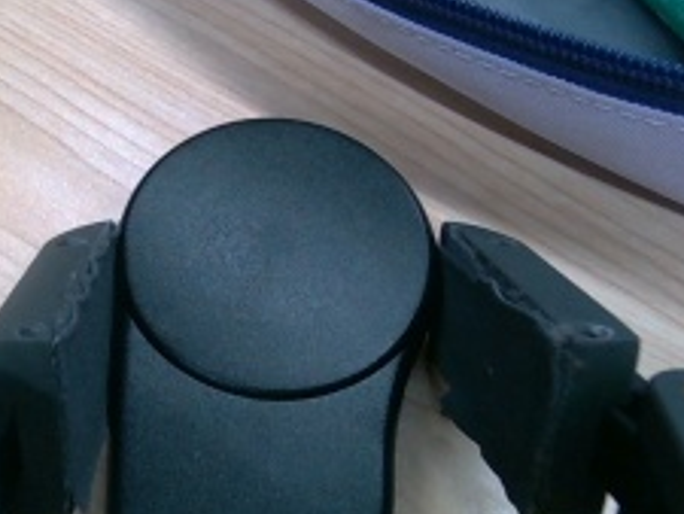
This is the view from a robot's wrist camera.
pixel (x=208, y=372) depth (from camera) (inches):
3.0
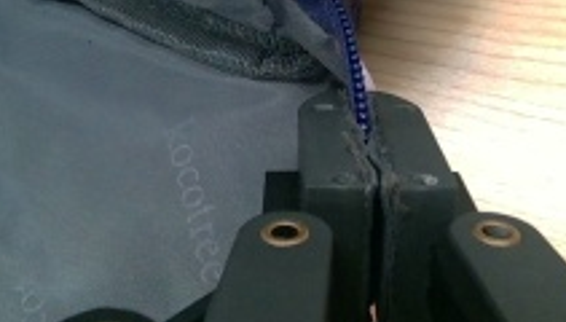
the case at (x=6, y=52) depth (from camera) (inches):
6.2
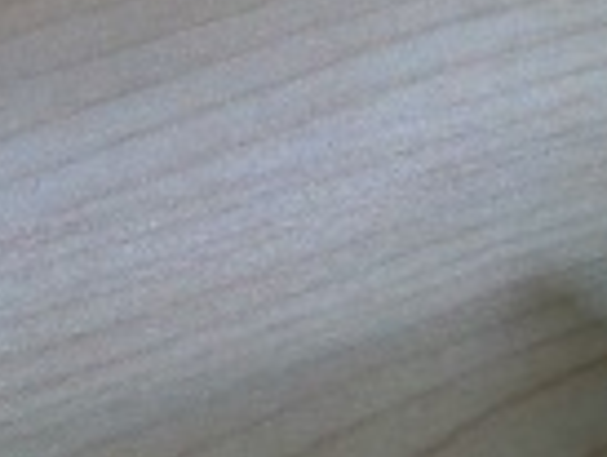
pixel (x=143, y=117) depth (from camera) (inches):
4.1
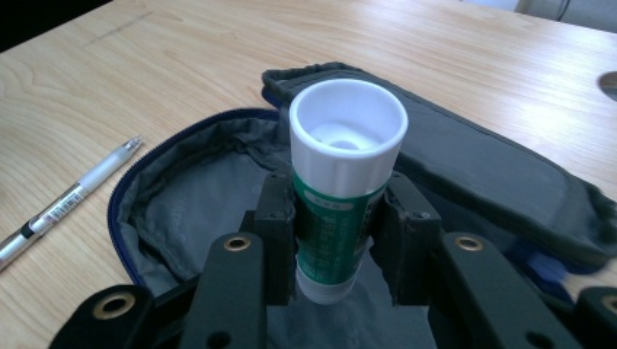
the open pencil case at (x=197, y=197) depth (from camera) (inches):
7.7
